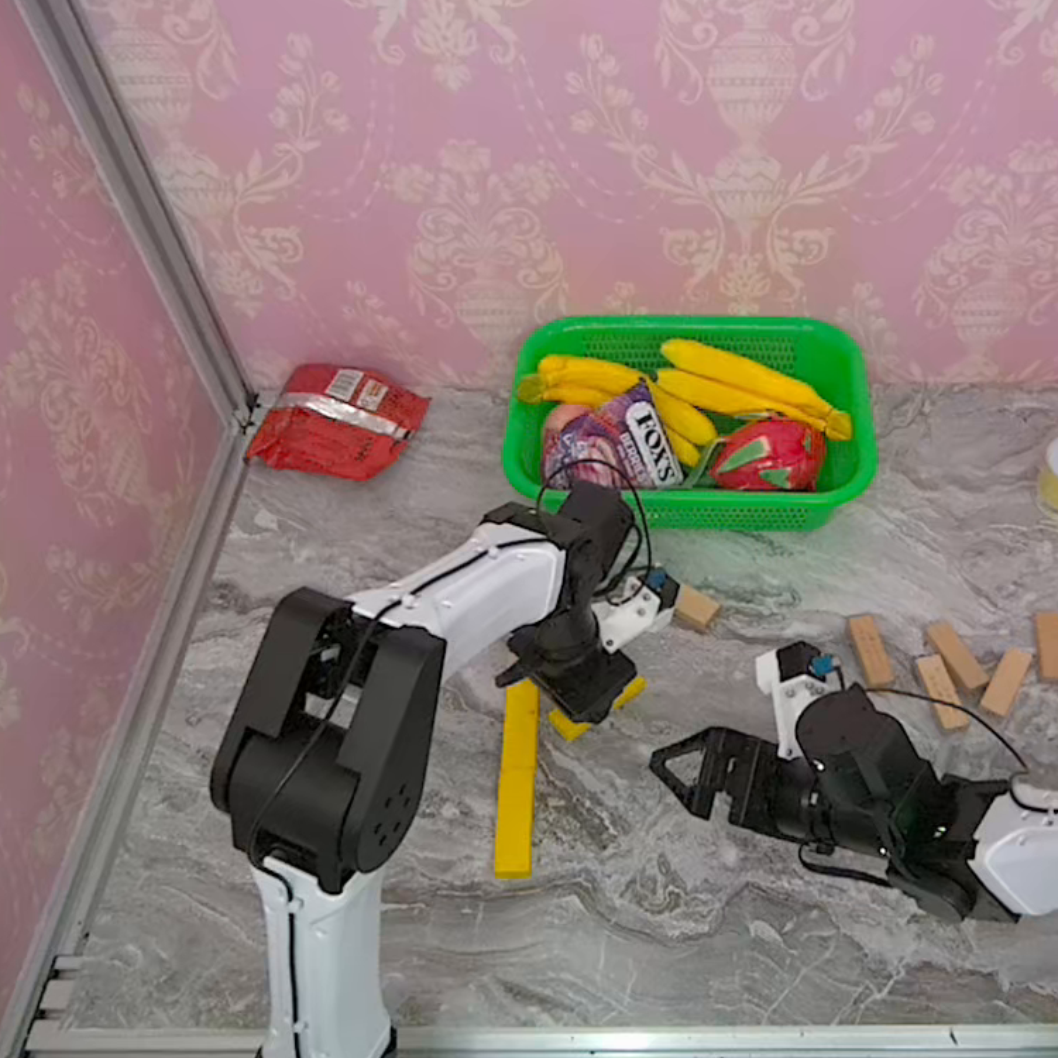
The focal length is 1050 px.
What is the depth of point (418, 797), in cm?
57.1
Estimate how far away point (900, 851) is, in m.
0.685
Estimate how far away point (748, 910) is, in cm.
86.1
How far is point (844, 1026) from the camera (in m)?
0.808
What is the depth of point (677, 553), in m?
1.096
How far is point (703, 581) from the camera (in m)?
1.071
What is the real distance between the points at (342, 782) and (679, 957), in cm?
42.3
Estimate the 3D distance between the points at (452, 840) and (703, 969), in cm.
23.9
